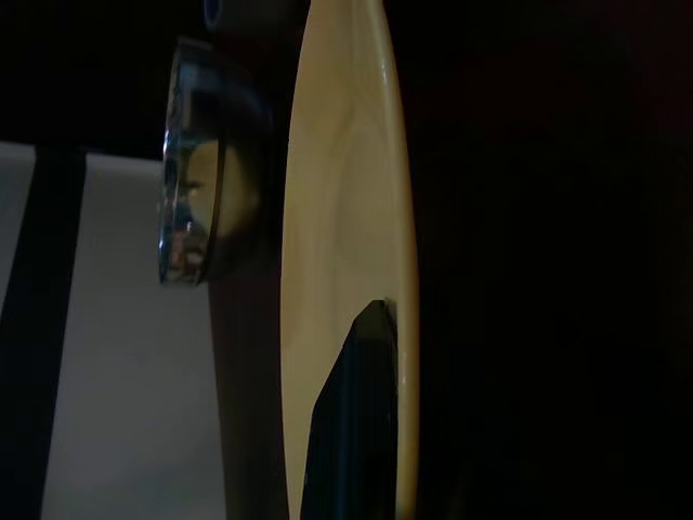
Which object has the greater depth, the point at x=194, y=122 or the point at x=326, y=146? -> Measured from the camera, the farther of the point at x=194, y=122 and the point at x=326, y=146 is the point at x=194, y=122.
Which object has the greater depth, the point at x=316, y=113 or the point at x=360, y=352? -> Measured from the camera, the farther of the point at x=316, y=113 and the point at x=360, y=352 is the point at x=316, y=113.
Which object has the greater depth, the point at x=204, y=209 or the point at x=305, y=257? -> Measured from the camera, the farther of the point at x=204, y=209 and the point at x=305, y=257 is the point at x=204, y=209.
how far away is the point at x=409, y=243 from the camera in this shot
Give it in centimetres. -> The point at x=409, y=243 sits 6.9 cm from the camera.
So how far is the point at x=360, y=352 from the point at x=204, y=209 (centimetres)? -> In the real scene, the point at x=360, y=352 and the point at x=204, y=209 are separated by 23.7 cm, point to point.
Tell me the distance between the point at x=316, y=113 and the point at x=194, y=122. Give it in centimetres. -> Going straight from the point at x=316, y=113 to the point at x=194, y=122 covers 12.2 cm.
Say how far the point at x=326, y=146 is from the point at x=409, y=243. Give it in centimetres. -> Going straight from the point at x=326, y=146 to the point at x=409, y=243 covers 12.9 cm.
